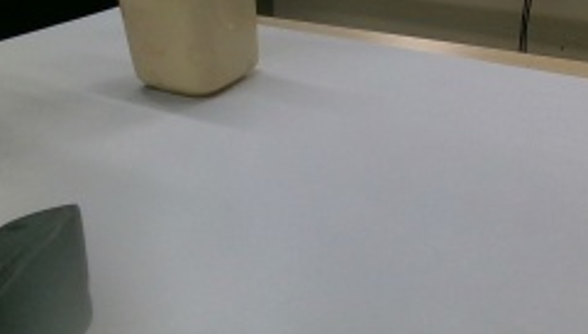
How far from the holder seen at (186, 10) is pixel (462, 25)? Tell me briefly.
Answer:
I'd say 128.3cm.
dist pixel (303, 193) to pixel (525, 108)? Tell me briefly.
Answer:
I get 17.5cm.
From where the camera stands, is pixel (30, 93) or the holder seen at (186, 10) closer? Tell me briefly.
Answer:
The holder seen at (186, 10), by the look of it.
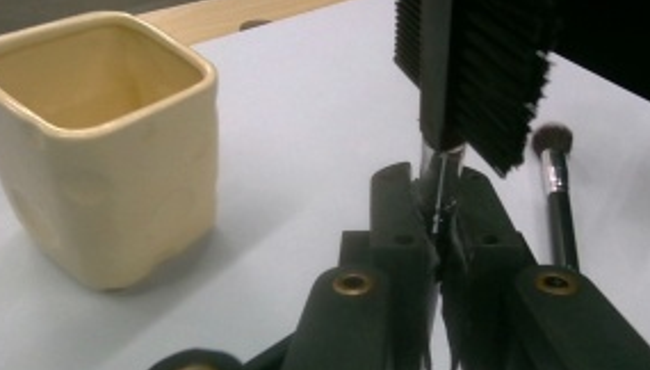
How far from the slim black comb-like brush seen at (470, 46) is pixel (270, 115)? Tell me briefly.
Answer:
I'd say 33.3cm.
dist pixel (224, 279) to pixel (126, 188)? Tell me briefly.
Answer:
I get 8.6cm.
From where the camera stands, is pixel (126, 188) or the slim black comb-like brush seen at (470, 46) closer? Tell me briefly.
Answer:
The slim black comb-like brush seen at (470, 46), by the look of it.
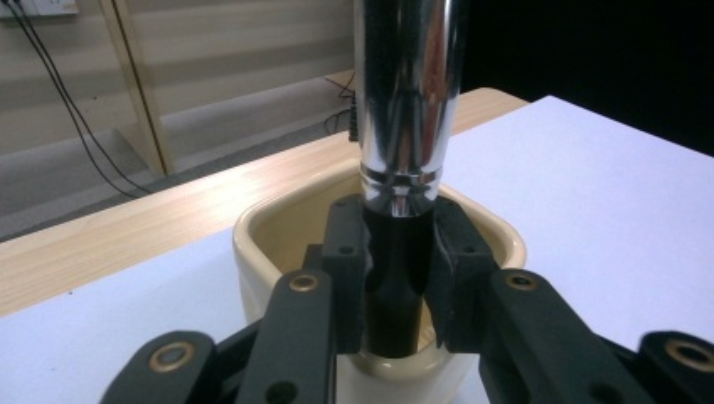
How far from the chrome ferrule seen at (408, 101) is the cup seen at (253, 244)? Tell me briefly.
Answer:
I'd say 6.9cm.
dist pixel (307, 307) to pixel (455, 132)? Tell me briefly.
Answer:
I get 43.5cm.
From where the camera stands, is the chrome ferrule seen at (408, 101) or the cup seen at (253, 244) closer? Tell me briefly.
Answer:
The chrome ferrule, by the look of it.
